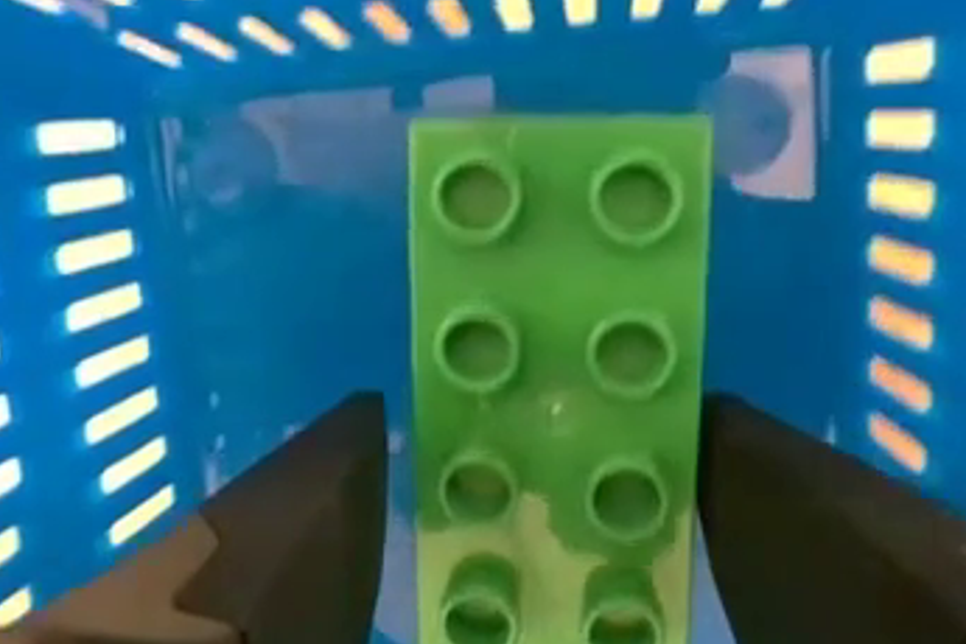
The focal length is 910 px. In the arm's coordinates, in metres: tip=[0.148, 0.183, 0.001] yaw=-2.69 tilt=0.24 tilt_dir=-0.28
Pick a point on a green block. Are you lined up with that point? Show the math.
Green block: pixel (553, 385)
Going straight down, the gripper lands at: (557, 433)
Gap right in the image ≈ -0.001 m
Gap up in the image ≈ 0.008 m
Image right, in the arm's axes = (cos(yaw), sin(yaw)) = (cos(-2.69), sin(-2.69)) = (-0.900, -0.436)
Image up, in the arm's axes = (-sin(yaw), cos(yaw)) = (0.436, -0.900)
Move = gap right × image right + gap up × image up = -0.001 × (-0.900, -0.436) + 0.008 × (0.436, -0.900) = (0.004, -0.007) m
New position = tip + move = (0.148, 0.183) + (0.004, -0.007) = (0.152, 0.176) m
Length of the move = √(0.004² + (-0.007)²) = 0.008 m
Lined up (within 0.02 m)? 0.008 < 0.02, so yes
